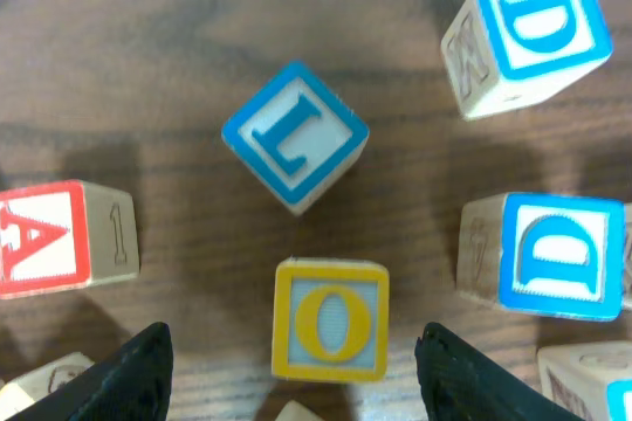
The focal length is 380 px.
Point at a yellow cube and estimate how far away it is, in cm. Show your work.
Position in the image: (331, 291)
Opposite edges: (328, 380), (333, 260)
Apparent span = √((333 - 328)² + (380 - 260)²) = 120 px
Physical span ≈ 3.1 cm
Depth = focal length · physical span / apparent span = 380 · 3.1 / 120 = 9.8 cm
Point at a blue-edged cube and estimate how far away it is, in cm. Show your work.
Position in the image: (295, 133)
Opposite edges: (256, 176), (336, 96)
Apparent span = √((336 - 256)² + (176 - 96)²) = 113 px
Physical span ≈ 3.1 cm
Depth = focal length · physical span / apparent span = 380 · 3.1 / 113 = 10.4 cm
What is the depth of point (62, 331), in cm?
13.3
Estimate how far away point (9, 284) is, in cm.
10.5
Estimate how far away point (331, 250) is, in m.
0.130
